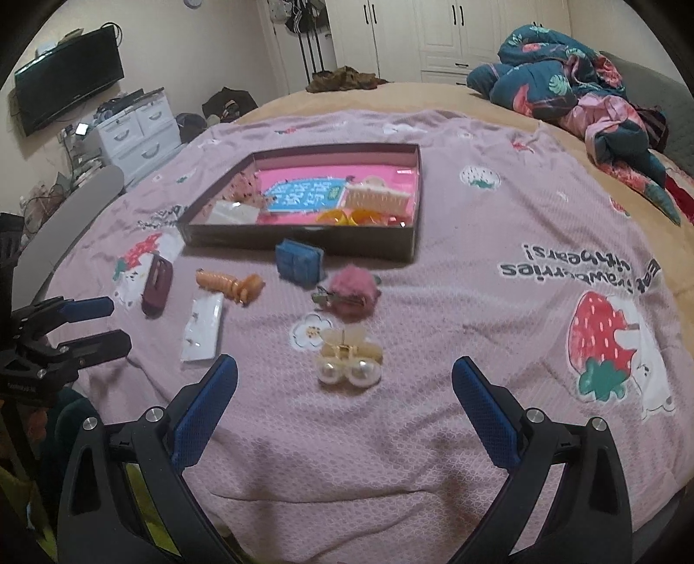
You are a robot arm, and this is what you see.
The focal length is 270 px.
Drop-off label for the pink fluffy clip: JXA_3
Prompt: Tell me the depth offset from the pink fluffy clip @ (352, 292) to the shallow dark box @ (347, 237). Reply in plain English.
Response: The gap is 4.5 cm.

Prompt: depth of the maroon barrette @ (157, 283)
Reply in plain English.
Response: About 25.3 cm from the camera.

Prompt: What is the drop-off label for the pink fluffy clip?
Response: JXA_3

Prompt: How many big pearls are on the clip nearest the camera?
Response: Two pearls

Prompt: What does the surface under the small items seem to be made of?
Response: It seems to be made of soft fabric.

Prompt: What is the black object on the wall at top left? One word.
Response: TV

